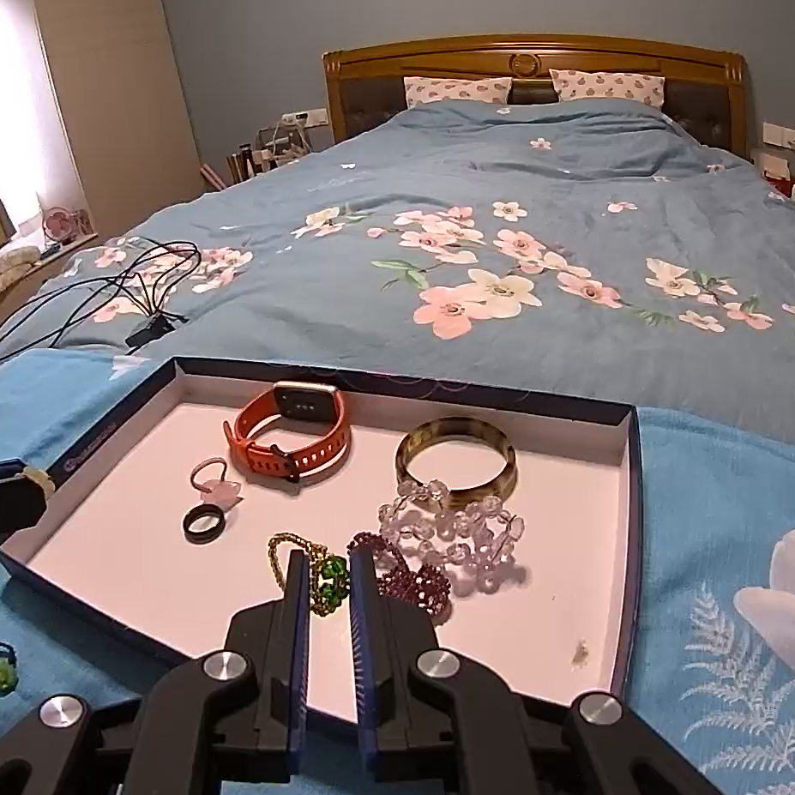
**The orange watch width (inches)?**
2.7

**What is the distance between the camera and the orange watch (inches)?**
12.4

**Give me the range from the camera to the wooden headboard. [inches]**
48.9

